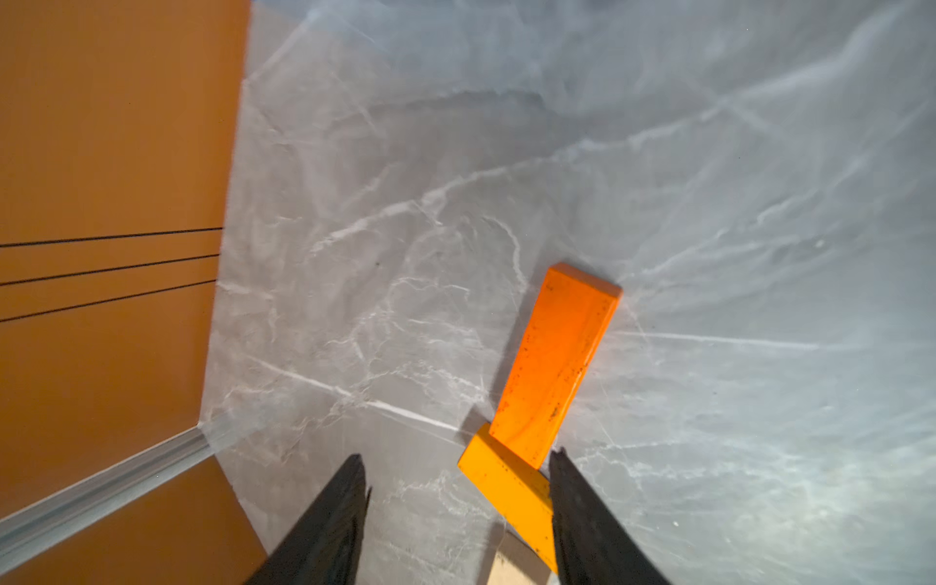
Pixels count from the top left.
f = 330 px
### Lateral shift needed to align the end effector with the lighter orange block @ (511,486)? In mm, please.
27 millimeters to the right.

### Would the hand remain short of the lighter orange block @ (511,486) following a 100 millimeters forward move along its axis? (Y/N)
N.

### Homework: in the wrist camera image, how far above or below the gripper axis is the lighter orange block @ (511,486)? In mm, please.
76 millimeters down.

